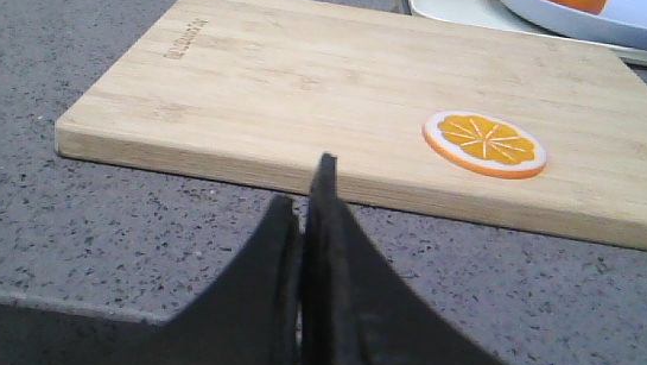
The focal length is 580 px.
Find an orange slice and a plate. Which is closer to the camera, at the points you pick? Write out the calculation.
Orange slice: at (482, 144), depth ≈ 28.1 cm
Plate: at (646, 14), depth ≈ 60.4 cm
Comparison: 28.1 < 60.4
Closer to the camera: orange slice
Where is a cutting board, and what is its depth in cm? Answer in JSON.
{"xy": [245, 85], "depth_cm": 31.3}
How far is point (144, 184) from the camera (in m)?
0.250
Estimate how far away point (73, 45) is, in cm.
36.6
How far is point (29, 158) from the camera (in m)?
0.255
